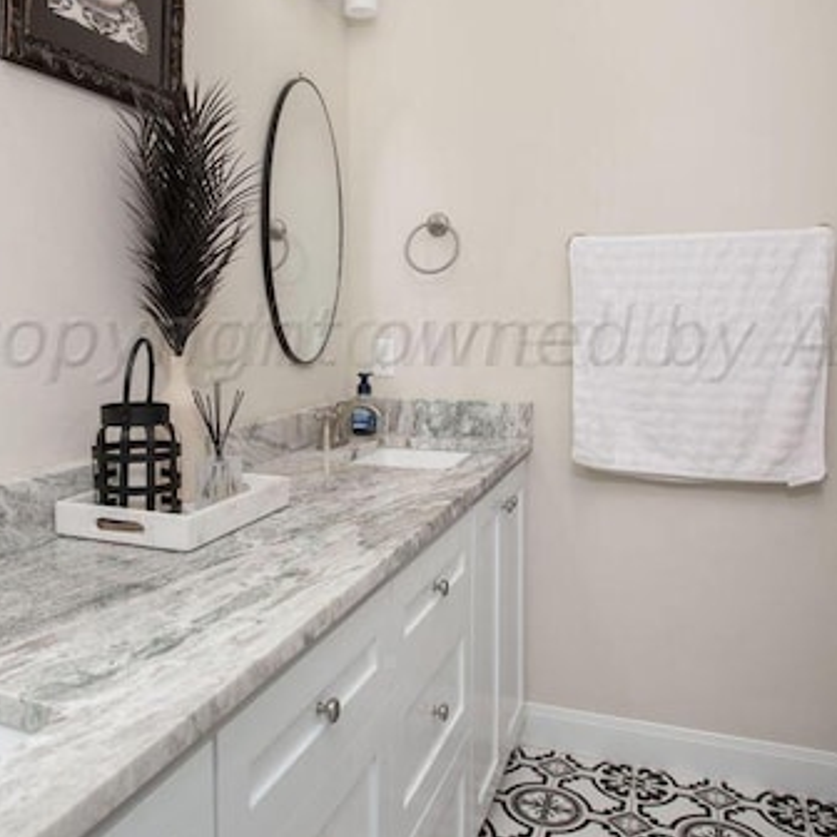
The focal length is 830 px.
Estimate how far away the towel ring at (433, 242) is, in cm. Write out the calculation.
Endpoints: (433, 212), (433, 276)
True span ≈ 19.3 cm
Span in pixels = 276 - 212 = 64 px
Distance = focal length * true span / span in pixels = 830 * 19.3 / 64 = 250.3 cm
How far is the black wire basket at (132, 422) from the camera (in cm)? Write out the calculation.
Endpoints: (143, 337), (148, 511)
True span ≈ 27.6 cm
Span in pixels = sqrt((148 - 143)^2 + (511 - 337)^2) = 174 px
Distance = focal length * true span / span in pixels = 830 * 27.6 / 174 = 131.7 cm
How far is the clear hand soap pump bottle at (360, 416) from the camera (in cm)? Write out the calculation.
Endpoints: (335, 419), (384, 419)
True span ≈ 14.2 cm
Span in pixels = 384 - 335 = 49 px
Distance = focal length * true span / span in pixels = 830 * 14.2 / 49 = 240.5 cm
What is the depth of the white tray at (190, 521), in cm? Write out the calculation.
Endpoints: (55, 532), (289, 501)
True span ≈ 36.5 cm
Span in pixels = sqrt((289 - 55)^2 + (532 - 501)^2) = 236 px
Distance = focal length * true span / span in pixels = 830 * 36.5 / 236 = 128.4 cm
